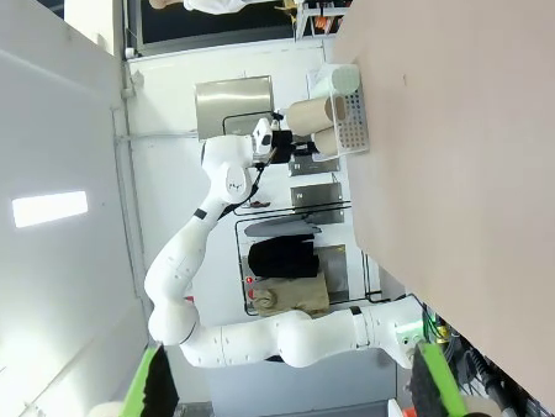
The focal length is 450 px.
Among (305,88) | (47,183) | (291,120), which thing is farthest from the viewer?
(305,88)

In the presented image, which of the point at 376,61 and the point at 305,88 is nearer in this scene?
the point at 376,61

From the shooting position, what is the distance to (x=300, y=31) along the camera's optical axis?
3287mm

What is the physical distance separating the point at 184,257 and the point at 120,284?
10.242 feet

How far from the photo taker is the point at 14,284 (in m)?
2.170

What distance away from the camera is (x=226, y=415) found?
4302mm

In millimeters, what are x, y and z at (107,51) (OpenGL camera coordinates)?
(-1641, 1525, -3935)

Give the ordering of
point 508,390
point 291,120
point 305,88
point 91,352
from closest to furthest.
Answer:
point 508,390, point 291,120, point 91,352, point 305,88

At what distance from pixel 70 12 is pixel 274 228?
3063mm

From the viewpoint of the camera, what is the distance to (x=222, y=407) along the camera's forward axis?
429.3 centimetres

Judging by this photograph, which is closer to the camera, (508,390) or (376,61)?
(508,390)

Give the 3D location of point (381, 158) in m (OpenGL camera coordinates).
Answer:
(0.206, 0.100, -0.867)

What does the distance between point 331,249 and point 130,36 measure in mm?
3008

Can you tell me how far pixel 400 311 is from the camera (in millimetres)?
1080

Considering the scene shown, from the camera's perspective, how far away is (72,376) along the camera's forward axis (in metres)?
2.673

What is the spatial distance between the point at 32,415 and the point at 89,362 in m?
0.919

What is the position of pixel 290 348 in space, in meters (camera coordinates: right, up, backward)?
(0.030, -0.334, -1.031)

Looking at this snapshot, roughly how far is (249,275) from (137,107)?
203.8cm

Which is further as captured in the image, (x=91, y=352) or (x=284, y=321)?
(x=91, y=352)

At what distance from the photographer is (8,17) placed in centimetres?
211.5

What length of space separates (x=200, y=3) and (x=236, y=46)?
205.4cm

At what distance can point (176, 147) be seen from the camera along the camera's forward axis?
4323 millimetres

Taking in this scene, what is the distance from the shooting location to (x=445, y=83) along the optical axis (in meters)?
0.508
